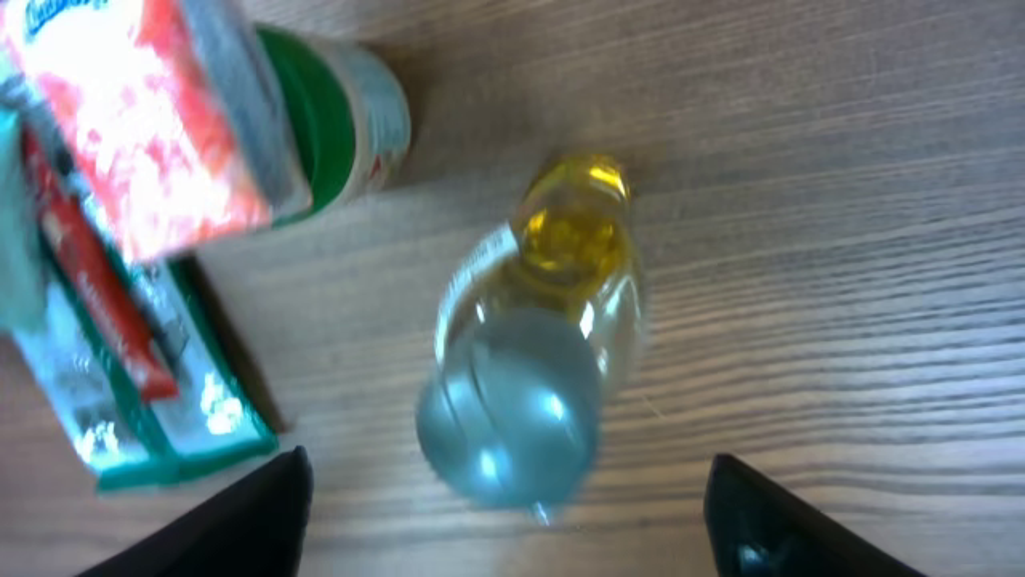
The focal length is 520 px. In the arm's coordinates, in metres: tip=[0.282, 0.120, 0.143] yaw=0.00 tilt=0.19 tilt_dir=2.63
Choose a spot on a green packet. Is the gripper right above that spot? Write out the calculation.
Green packet: at (168, 441)
Spot straight below the gripper: (564, 253)
Error right in the picture ≈ -0.231 m
Error up in the picture ≈ -0.126 m
Picture right, in the arm's axes = (cos(yaw), sin(yaw)) = (cos(0.00), sin(0.00)) = (1.000, 0.000)
Picture up, in the arm's axes = (-sin(yaw), cos(yaw)) = (0.000, 1.000)
Move = error right · picture right + error up · picture up = -0.231 · (1.000, 0.000) + (-0.126) · (0.000, 1.000) = (-0.231, -0.126) m
Target = tip + move = (0.282, 0.120) + (-0.231, -0.126) = (0.051, -0.006) m
Length of the move = √((-0.231)² + (-0.126)²) = 0.263 m
Lined up (within 0.02 m)? 0.263 ≥ 0.02, so no
